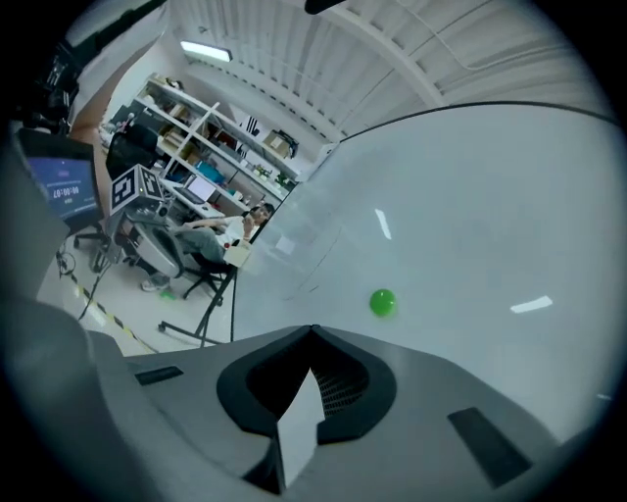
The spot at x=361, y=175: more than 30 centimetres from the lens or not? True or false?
True
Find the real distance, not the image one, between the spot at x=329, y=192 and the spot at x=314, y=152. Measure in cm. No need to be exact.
285 centimetres
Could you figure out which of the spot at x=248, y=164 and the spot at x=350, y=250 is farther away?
The spot at x=248, y=164
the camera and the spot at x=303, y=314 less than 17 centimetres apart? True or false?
False
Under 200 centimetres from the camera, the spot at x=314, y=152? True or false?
False
